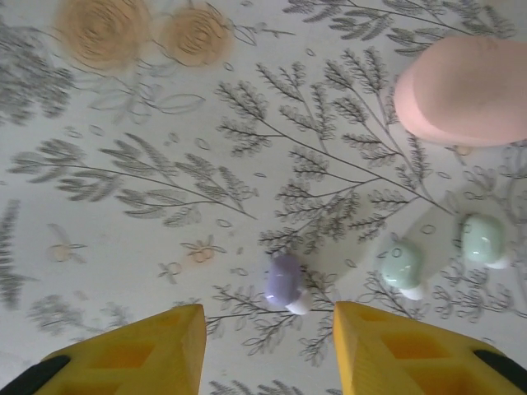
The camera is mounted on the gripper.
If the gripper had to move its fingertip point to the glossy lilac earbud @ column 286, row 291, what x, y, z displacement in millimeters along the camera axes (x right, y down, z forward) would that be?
(7, 4, 43)
